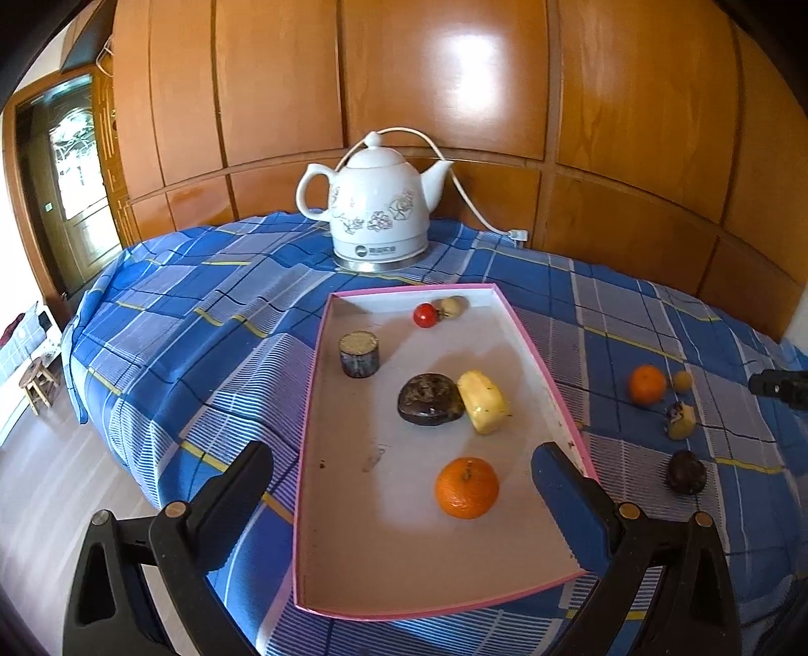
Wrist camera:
> Can you estimate how wide the yellow fruit located at (486, 406) actually is?
about 2.8 cm
> How long is the yellow fruit located at (486, 406)?
about 4.8 cm
> What's the minimum gripper opening that fits around the dark round fruit located at (430, 399)?
about 4.7 cm
> Quick one: depth of the red tomato?
about 30.9 cm
> Which one is more in the foreground, the yellow fruit located at (486, 406) or the white teapot kettle?
the yellow fruit
